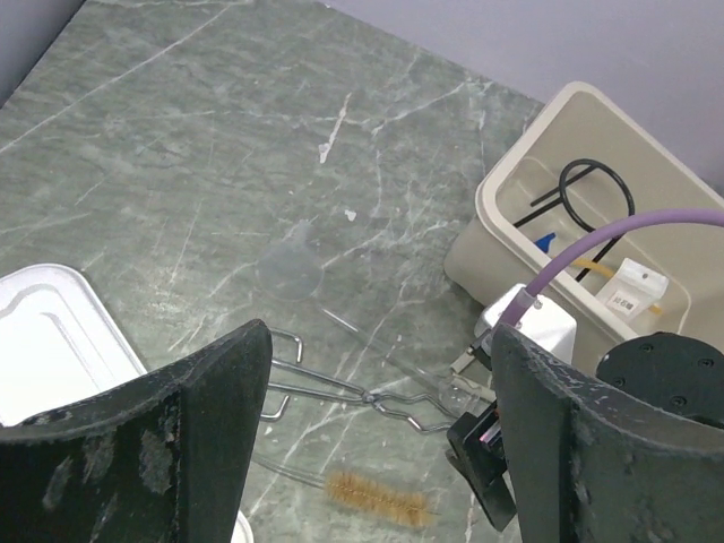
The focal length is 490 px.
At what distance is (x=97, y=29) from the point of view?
1.676 feet

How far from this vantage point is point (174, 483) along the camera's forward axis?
89mm

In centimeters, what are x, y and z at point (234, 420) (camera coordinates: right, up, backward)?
(-3.0, -3.6, -11.9)

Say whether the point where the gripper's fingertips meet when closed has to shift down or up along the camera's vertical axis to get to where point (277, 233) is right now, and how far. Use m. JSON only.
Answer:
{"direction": "up", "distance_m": 0.055}

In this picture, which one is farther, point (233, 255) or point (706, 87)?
point (706, 87)

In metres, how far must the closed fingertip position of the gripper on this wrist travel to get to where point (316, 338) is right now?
0.308

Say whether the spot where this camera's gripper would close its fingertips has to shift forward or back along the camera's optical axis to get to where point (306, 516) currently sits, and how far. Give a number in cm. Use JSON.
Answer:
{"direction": "forward", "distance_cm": 24.5}

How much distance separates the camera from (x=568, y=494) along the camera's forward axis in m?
0.079

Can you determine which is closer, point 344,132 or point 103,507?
point 103,507

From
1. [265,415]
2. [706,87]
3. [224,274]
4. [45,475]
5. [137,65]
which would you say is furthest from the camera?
[706,87]

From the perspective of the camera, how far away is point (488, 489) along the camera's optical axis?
315 millimetres

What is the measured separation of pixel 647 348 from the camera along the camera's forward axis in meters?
0.230

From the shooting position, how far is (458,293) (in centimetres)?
50.4

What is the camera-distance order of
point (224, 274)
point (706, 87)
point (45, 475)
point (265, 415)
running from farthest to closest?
point (706, 87) → point (224, 274) → point (265, 415) → point (45, 475)

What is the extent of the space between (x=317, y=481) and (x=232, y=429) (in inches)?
12.58

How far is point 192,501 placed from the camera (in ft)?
0.316

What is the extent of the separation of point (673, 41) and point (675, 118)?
0.391ft

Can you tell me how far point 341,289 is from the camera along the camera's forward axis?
47.3 cm

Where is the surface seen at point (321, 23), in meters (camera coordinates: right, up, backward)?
(-0.047, 0.299, -0.592)

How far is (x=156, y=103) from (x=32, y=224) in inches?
6.38

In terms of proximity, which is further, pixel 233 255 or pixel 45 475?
pixel 233 255

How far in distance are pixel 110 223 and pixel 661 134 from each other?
0.674 metres

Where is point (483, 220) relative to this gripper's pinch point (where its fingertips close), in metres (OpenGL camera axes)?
(0.089, 0.058, -0.225)

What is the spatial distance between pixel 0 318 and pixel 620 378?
1.392 feet

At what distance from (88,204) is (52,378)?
0.505 ft

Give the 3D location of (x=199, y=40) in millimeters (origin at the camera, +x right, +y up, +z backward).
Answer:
(-173, 249, -538)

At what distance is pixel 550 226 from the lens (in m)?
0.562
